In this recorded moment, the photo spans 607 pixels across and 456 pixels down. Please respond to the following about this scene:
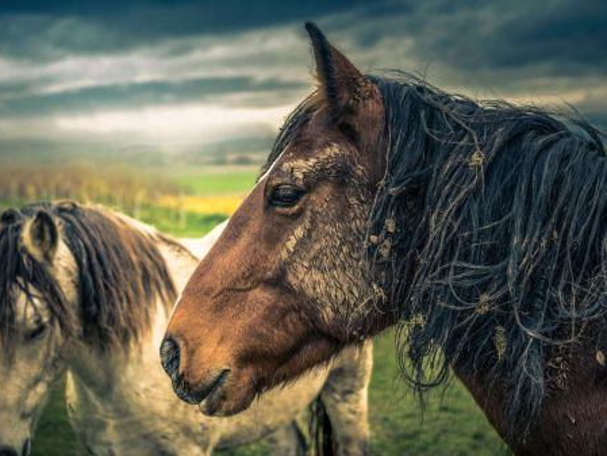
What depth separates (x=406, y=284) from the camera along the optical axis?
8.31 feet

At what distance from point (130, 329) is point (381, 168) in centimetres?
247

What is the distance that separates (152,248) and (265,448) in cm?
373

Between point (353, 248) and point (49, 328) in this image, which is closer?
point (353, 248)

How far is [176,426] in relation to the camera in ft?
14.7

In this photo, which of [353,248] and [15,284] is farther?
[15,284]

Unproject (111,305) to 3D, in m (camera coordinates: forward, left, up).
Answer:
(4.29, 1.15, -0.46)

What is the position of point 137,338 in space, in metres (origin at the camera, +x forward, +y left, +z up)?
(4.40, 1.02, -0.68)

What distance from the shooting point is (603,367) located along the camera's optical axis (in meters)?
2.23

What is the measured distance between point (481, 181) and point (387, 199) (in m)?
0.32

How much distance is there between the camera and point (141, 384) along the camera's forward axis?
14.5 ft

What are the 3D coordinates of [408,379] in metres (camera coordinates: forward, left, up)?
(2.55, -0.37, -0.54)

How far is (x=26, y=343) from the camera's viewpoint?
3987 millimetres

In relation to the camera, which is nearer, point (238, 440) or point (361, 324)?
point (361, 324)

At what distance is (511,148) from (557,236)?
0.35m

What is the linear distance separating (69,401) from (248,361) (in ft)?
9.08

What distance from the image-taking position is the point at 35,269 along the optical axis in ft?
13.1

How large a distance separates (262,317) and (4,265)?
2.12 metres

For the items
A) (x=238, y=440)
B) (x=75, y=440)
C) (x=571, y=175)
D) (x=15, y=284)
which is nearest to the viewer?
(x=571, y=175)

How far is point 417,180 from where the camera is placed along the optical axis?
8.05 feet

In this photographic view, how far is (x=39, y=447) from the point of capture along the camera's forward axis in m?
7.20

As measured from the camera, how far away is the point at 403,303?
2.57m

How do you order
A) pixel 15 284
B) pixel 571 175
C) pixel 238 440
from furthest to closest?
pixel 238 440
pixel 15 284
pixel 571 175
